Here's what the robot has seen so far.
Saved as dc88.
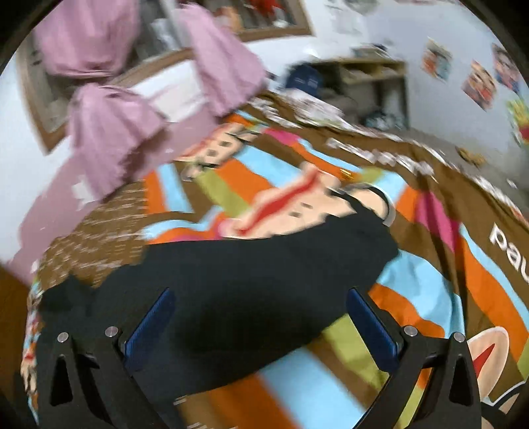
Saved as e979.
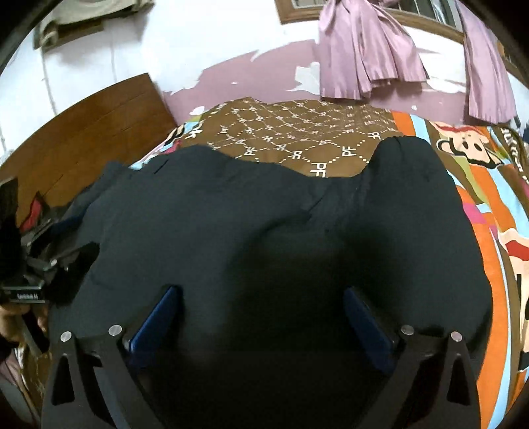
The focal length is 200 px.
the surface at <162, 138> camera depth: 108 centimetres
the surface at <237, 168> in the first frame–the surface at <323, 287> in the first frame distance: 50 centimetres
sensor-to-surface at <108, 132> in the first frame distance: 63 centimetres
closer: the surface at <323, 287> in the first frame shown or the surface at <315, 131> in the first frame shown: The surface at <323, 287> in the first frame shown
